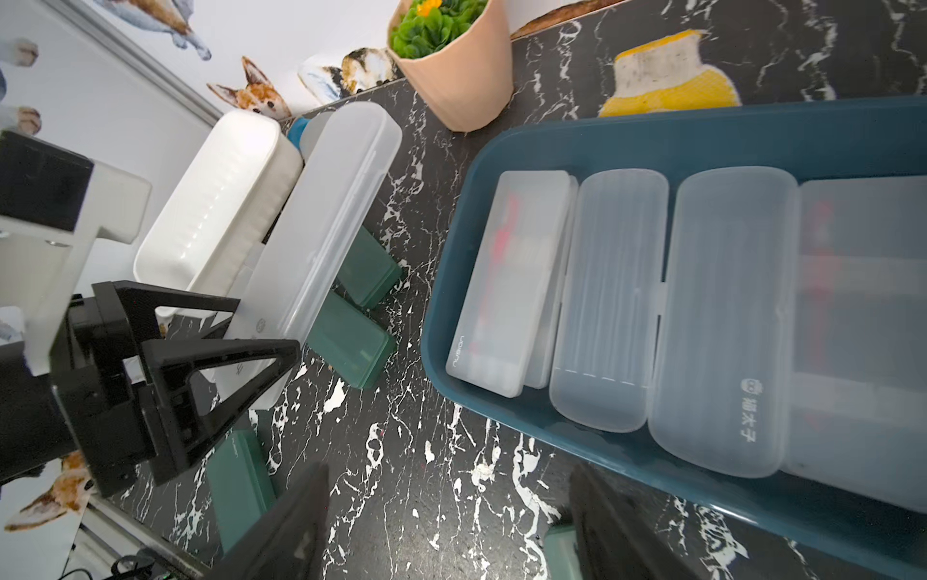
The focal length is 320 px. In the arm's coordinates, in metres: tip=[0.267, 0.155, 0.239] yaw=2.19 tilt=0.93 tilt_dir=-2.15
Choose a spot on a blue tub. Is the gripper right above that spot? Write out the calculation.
Blue tub: at (812, 129)
Going straight down, the gripper lands at: (560, 450)
Offset right in the picture ≈ 0.200 m
Offset up in the picture ≈ 0.198 m
Picture right, in the arm's axes = (cos(yaw), sin(yaw)) = (cos(2.19), sin(2.19)) = (-0.580, 0.814)
Picture up, in the arm's axes = (-sin(yaw), cos(yaw)) = (-0.814, -0.580)
Move = offset right × picture right + offset up × picture up = 0.200 × (-0.580, 0.814) + 0.198 × (-0.814, -0.580) = (-0.277, 0.048) m
Target = tip + move = (0.267, 0.155) + (-0.277, 0.048) = (-0.010, 0.203) m
Distance to move = √((-0.277)² + 0.048²) = 0.281 m
Lined up (within 0.02 m)? 0.281 ≥ 0.02, so no
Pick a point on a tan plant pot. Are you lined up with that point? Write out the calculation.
Tan plant pot: at (461, 79)
Going straight down, the gripper lands at: (560, 450)
Offset right in the picture ≈ -0.052 m
Offset up in the picture ≈ 0.347 m
Picture right, in the arm's axes = (cos(yaw), sin(yaw)) = (cos(2.19), sin(2.19)) = (-0.580, 0.814)
Picture up, in the arm's axes = (-sin(yaw), cos(yaw)) = (-0.814, -0.580)
Move = offset right × picture right + offset up × picture up = -0.052 × (-0.580, 0.814) + 0.347 × (-0.814, -0.580) = (-0.252, -0.244) m
Target = tip + move = (0.267, 0.155) + (-0.252, -0.244) = (0.015, -0.089) m
Distance to move = √((-0.252)² + (-0.244)²) = 0.351 m
Lined up (within 0.02 m)? 0.351 ≥ 0.02, so no
